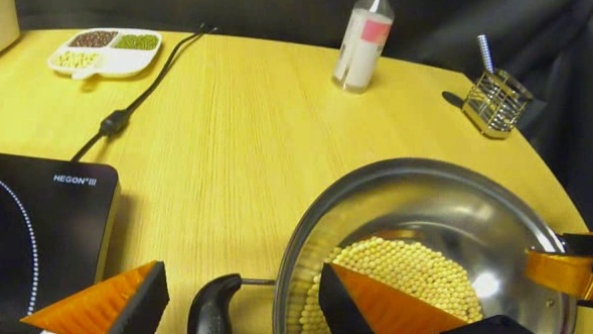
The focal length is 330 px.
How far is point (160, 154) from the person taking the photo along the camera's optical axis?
11.02 inches

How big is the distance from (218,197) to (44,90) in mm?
285

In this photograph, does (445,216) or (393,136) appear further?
(393,136)

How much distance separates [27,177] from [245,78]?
0.313m

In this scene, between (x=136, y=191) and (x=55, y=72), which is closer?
(x=136, y=191)

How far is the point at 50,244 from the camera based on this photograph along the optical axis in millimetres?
139

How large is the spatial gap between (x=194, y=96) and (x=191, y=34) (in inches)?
8.50

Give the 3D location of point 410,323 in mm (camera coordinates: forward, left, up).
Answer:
(103, -45, -67)

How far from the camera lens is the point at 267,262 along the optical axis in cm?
23.1

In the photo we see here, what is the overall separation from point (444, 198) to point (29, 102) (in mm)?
457

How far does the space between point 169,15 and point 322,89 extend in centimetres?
33.0

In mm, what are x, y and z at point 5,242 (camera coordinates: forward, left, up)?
(125, 164, -57)

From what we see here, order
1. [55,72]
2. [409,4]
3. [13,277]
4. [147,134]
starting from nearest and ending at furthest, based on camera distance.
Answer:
[13,277] < [147,134] < [55,72] < [409,4]

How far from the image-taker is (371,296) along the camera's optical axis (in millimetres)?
127

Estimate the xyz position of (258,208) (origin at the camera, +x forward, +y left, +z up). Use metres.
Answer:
(0.266, 0.031, -0.040)

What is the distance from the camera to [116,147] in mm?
271

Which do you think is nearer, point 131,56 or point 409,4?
point 131,56

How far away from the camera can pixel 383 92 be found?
0.470m

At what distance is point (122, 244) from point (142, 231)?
20 millimetres

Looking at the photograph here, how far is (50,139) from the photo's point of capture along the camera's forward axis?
10.02 inches

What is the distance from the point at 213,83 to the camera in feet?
1.272

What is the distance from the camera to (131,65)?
0.360 m

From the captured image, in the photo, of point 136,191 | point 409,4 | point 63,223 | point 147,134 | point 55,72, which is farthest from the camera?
point 409,4
